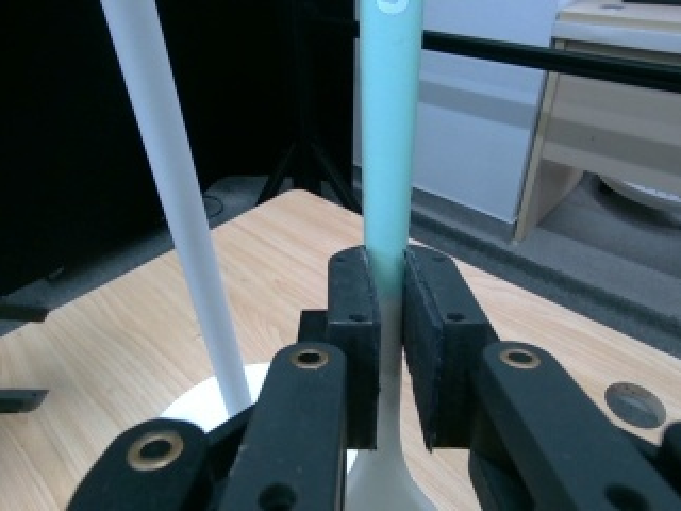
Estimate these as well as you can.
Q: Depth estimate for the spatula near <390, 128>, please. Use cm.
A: 8.5 cm.
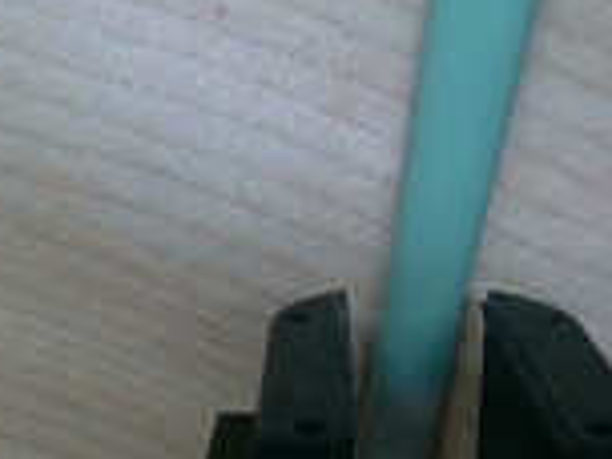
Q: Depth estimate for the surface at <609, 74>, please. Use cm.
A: 11.4 cm.
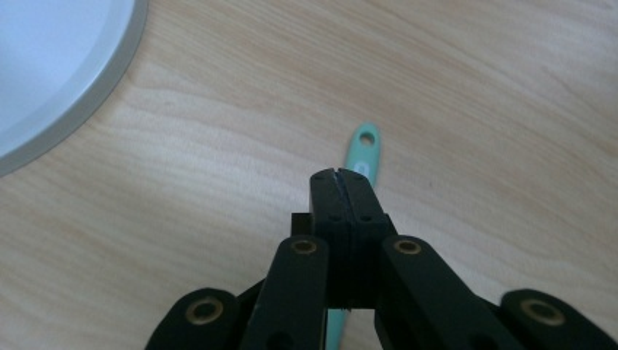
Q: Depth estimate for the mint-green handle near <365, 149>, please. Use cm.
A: 15.2 cm.
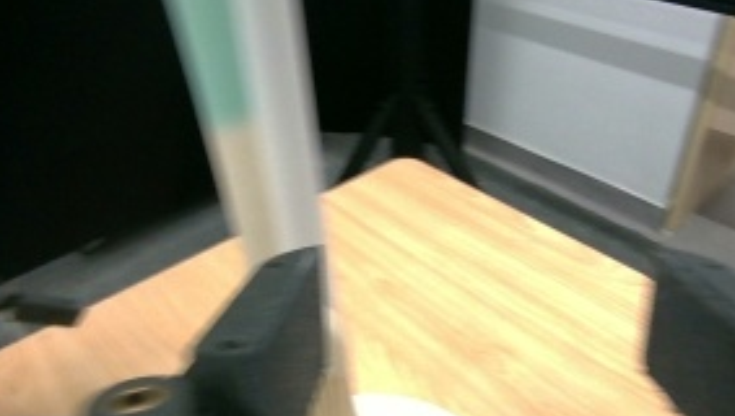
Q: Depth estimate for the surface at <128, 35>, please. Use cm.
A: 142.7 cm.
